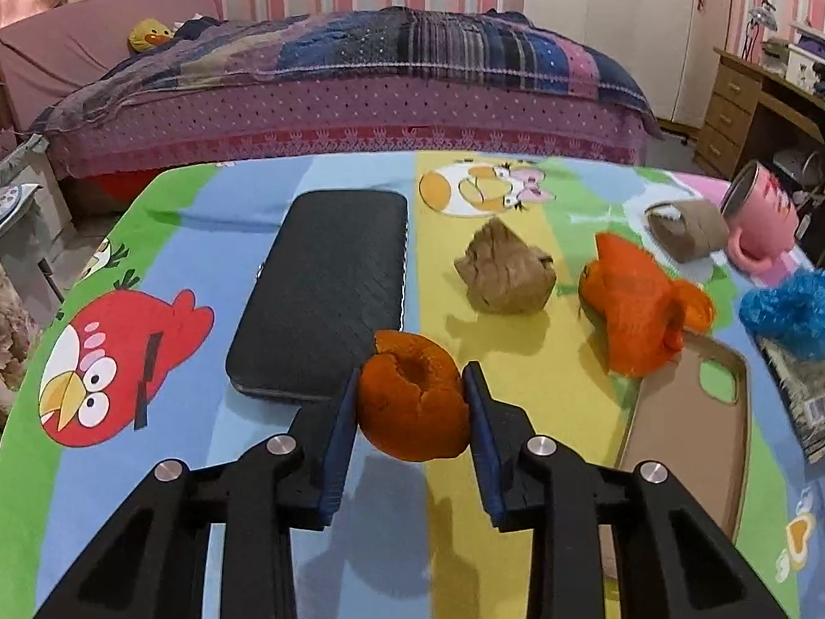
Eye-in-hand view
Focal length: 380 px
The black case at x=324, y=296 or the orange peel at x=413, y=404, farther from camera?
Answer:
The black case.
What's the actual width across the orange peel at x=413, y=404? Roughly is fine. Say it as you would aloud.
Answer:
Twenty-nine millimetres.
